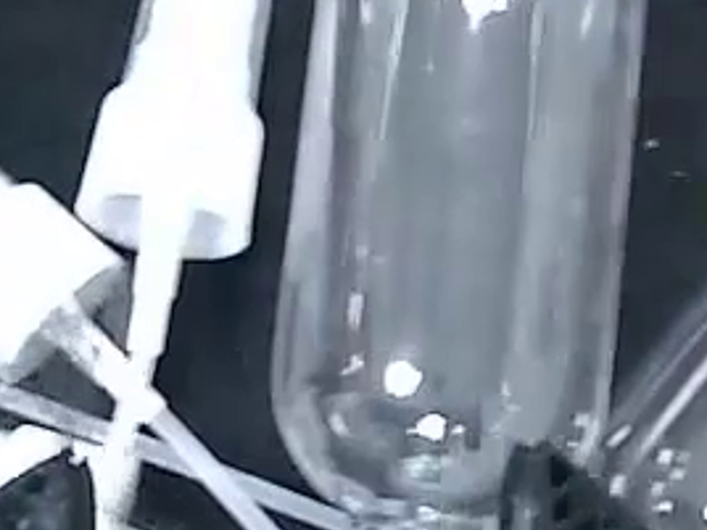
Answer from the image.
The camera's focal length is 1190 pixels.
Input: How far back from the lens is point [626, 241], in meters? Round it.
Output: 0.20 meters from the camera.
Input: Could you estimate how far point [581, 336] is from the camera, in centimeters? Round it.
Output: Maybe 16 centimeters.
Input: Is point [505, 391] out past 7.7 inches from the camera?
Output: No.
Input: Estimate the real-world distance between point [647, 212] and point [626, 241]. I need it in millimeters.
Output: Approximately 6 millimeters.
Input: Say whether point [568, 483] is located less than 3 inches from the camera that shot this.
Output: No.
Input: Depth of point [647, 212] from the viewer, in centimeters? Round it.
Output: That's 20 centimeters.
